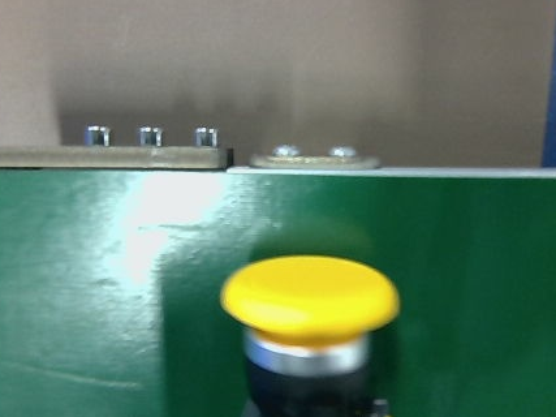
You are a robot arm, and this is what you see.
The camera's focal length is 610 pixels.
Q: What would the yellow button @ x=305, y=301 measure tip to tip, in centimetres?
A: 4.5
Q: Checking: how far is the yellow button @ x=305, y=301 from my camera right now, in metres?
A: 0.145
